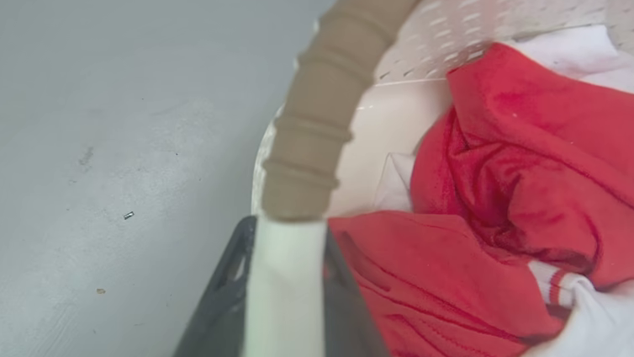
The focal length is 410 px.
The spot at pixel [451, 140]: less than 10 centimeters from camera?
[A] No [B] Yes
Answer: [A] No
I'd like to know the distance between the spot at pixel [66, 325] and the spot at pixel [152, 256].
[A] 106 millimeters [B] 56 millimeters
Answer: [A] 106 millimeters
